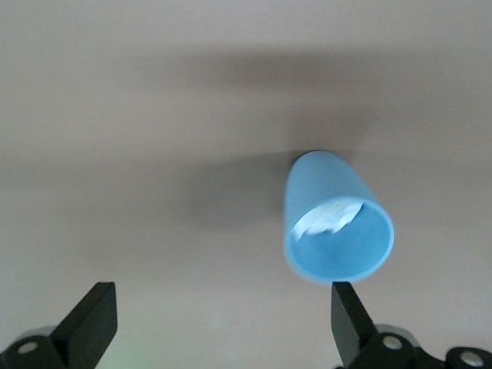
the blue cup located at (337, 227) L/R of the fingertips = Right.
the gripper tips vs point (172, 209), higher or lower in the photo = Lower.
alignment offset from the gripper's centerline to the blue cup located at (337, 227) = Right: 9.0 cm / down: 2.0 cm.
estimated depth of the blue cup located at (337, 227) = 32.6 cm.
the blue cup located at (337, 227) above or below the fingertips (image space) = Above.
